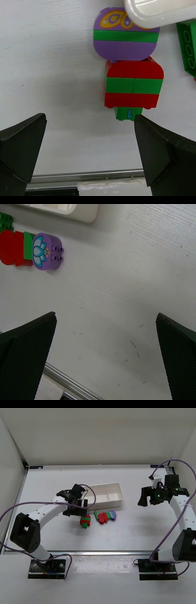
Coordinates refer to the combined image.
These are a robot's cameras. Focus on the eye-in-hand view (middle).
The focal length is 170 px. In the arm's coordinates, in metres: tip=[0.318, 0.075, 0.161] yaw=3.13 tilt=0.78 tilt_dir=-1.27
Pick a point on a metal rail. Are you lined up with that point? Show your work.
Metal rail: pixel (72, 384)
Spot straight below the gripper: (135, 294)
Error right in the image ~ -0.130 m
Error up in the image ~ -0.203 m
Image right, in the arm's axes = (cos(yaw), sin(yaw)) = (cos(3.13), sin(3.13)) = (-1.000, 0.012)
Image up, in the arm's axes = (-sin(yaw), cos(yaw)) = (-0.012, -1.000)
Move = error right * image right + error up * image up = -0.130 * (-1.000, 0.012) + (-0.203) * (-0.012, -1.000) = (0.132, 0.201) m
Target = tip + move = (0.318, 0.075) + (0.132, 0.201) = (0.450, 0.276) m
Length of the move = sqrt(0.132**2 + 0.201**2) = 0.240 m
Lined up (within 0.02 m)? 0.240 >= 0.02, so no
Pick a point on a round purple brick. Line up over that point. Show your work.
Round purple brick: pixel (48, 258)
Spot straight below the gripper: (135, 294)
Error right in the image ~ -0.146 m
Error up in the image ~ 0.060 m
Image right, in the arm's axes = (cos(yaw), sin(yaw)) = (cos(3.13), sin(3.13)) = (-1.000, 0.012)
Image up, in the arm's axes = (-sin(yaw), cos(yaw)) = (-0.012, -1.000)
Move = error right * image right + error up * image up = -0.146 * (-1.000, 0.012) + 0.060 * (-0.012, -1.000) = (0.145, -0.062) m
Target = tip + move = (0.318, 0.075) + (0.145, -0.062) = (0.463, 0.013) m
Length of the move = sqrt(0.145**2 + (-0.062)**2) = 0.158 m
Lined up already (within 0.02 m)? 0.158 >= 0.02, so no
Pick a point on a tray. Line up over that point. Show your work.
Tray: pixel (85, 208)
Spot straight below the gripper: (135, 294)
Error right in the image ~ -0.060 m
Error up in the image ~ 0.124 m
Image right, in the arm's axes = (cos(yaw), sin(yaw)) = (cos(3.13), sin(3.13)) = (-1.000, 0.012)
Image up, in the arm's axes = (-sin(yaw), cos(yaw)) = (-0.012, -1.000)
Move = error right * image right + error up * image up = -0.060 * (-1.000, 0.012) + 0.124 * (-0.012, -1.000) = (0.059, -0.125) m
Target = tip + move = (0.318, 0.075) + (0.059, -0.125) = (0.377, -0.050) m
Length of the move = sqrt(0.059**2 + (-0.125)**2) = 0.138 m
Lined up already (within 0.02 m)? 0.138 >= 0.02, so no
